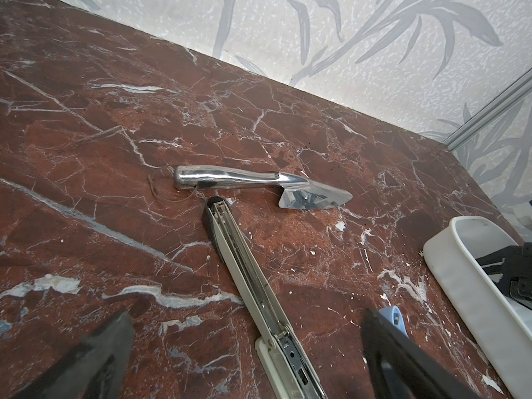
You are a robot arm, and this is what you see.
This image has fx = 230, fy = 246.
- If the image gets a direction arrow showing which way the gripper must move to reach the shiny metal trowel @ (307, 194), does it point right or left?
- right
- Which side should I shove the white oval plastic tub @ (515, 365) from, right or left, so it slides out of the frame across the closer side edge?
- left
